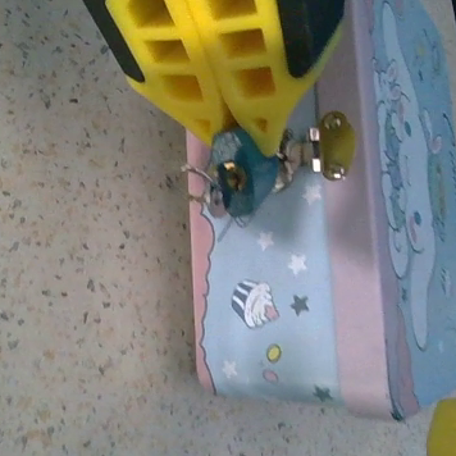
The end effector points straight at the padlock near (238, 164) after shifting 0.014 m right and 0.030 m up.
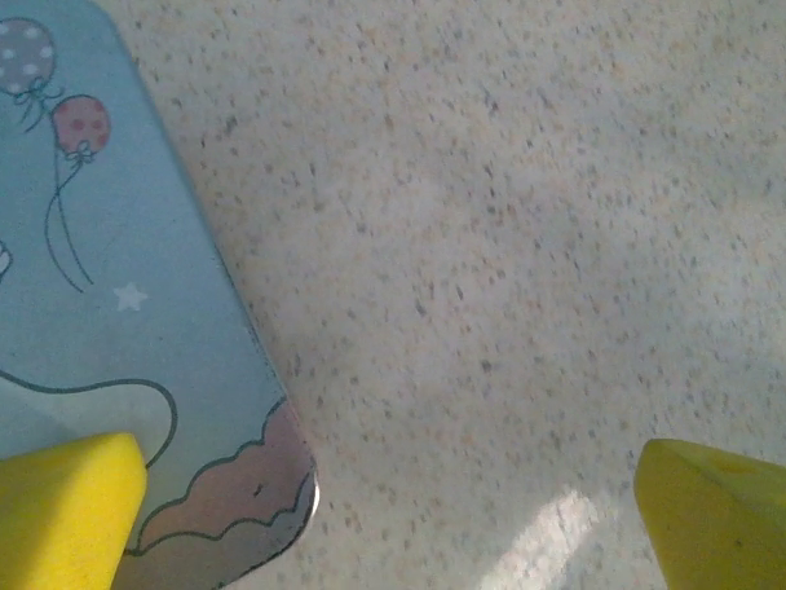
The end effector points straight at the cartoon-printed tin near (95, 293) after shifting 0.056 m left and 0.027 m up.
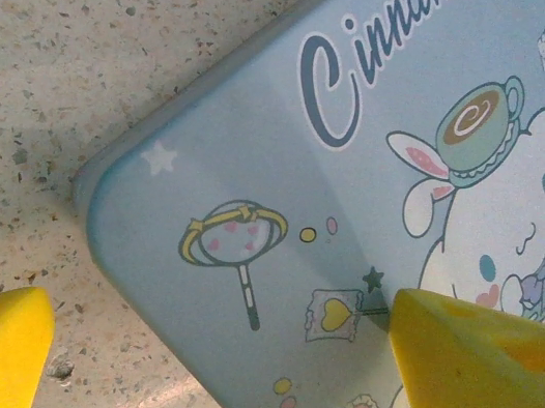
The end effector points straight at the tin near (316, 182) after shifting 0.020 m right and 0.031 m up.
